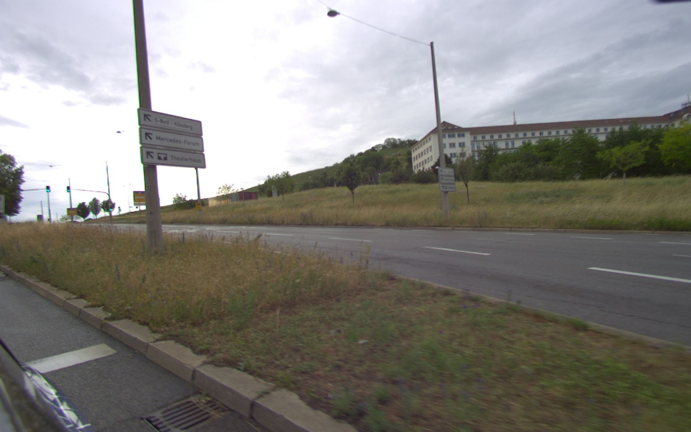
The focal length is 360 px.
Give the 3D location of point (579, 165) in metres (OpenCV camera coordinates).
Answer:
(39.89, -8.28, 62.23)

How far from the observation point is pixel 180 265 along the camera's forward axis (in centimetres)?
874

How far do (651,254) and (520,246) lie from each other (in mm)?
3109

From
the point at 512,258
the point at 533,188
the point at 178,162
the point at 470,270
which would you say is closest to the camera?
the point at 470,270

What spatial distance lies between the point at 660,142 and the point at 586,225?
2053 inches

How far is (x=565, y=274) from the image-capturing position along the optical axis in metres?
6.97

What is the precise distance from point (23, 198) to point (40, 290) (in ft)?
132

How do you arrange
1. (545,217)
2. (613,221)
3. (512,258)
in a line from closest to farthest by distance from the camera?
1. (512,258)
2. (613,221)
3. (545,217)

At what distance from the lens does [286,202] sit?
56474 millimetres

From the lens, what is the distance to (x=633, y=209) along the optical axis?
17866 mm

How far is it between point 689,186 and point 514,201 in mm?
12284

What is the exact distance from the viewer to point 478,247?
11449mm

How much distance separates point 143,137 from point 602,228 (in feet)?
61.6

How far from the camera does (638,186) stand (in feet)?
105

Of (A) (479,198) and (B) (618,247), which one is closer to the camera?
(B) (618,247)

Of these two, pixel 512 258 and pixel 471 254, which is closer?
pixel 512 258

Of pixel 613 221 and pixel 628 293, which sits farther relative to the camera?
pixel 613 221

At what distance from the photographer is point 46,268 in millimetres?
8435

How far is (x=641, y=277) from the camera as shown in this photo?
6482 millimetres

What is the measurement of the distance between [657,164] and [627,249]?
60554 millimetres

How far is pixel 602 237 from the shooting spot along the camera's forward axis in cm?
1363

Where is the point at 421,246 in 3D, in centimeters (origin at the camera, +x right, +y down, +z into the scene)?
(252, 99, 1205)

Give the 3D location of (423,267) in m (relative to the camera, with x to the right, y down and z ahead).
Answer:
(1.80, 1.15, 8.33)
